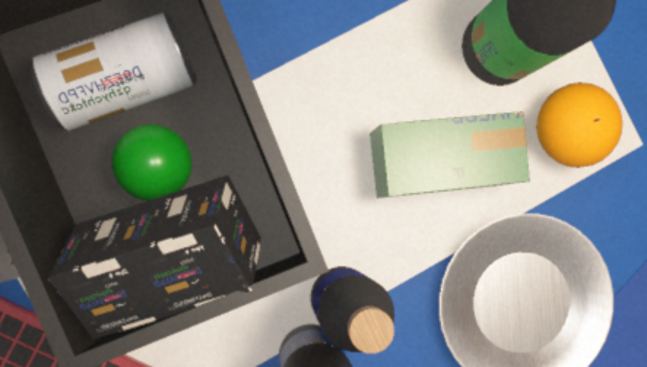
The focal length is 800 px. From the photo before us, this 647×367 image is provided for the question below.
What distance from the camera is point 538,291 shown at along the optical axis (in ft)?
2.524

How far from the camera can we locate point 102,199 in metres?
0.747

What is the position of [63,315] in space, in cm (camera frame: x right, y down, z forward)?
(-18.6, 9.6, 59.3)

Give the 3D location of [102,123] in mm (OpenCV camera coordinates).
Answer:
(-197, -53, 750)

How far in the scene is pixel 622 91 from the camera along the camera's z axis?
2.585 feet

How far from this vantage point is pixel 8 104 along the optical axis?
694 millimetres

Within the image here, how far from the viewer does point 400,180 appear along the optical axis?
2.264 ft

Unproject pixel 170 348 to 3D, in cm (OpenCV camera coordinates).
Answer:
(-14.1, 15.4, 74.8)

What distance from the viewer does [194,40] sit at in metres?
0.759

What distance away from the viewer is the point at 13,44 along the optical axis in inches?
29.46

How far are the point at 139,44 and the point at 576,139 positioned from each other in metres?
0.388

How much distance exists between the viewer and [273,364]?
754mm

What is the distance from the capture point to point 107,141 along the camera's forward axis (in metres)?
0.750
